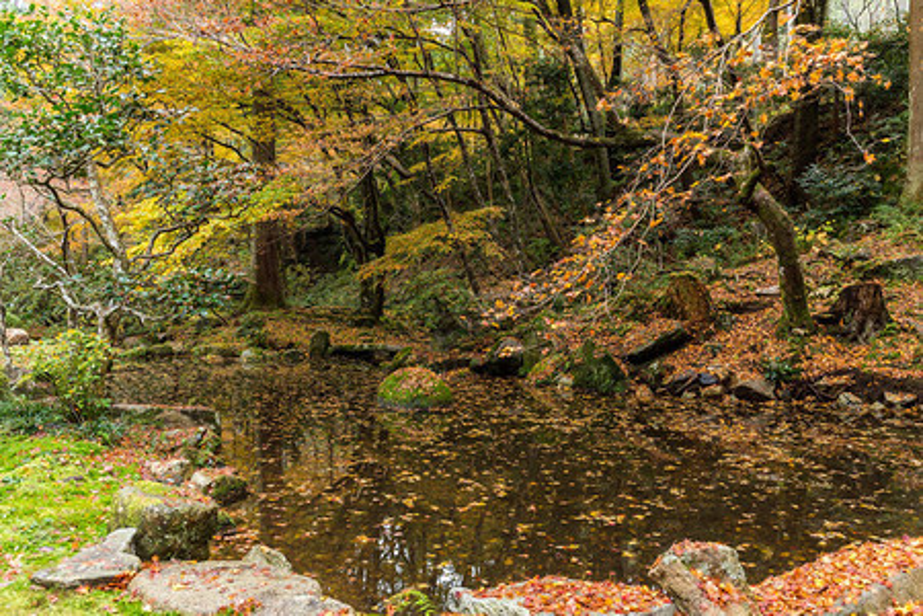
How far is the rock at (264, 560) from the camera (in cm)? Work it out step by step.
Edge pixels: (247, 552), (292, 567)
True size ≈ 36.2 cm
Size in pixels = √((292 − 247)² + (567 − 552)²) = 47 px
Focal length ≈ 560 px
Distance = focal length × true size ÷ size in pixels = 560 × 36.2 ÷ 47 = 431.3 cm
